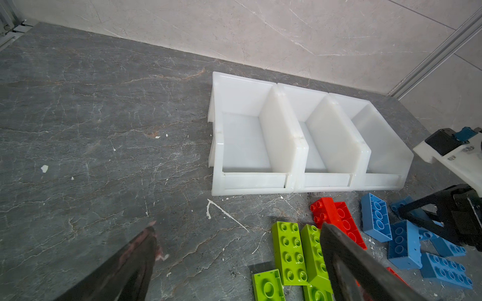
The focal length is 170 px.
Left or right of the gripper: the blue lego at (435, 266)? right
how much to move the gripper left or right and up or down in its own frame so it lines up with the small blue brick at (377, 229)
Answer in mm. right 218 millimetres and down 145 millimetres
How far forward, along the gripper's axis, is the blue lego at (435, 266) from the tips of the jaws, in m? 0.086 metres
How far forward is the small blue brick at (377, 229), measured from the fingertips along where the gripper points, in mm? 116 millimetres
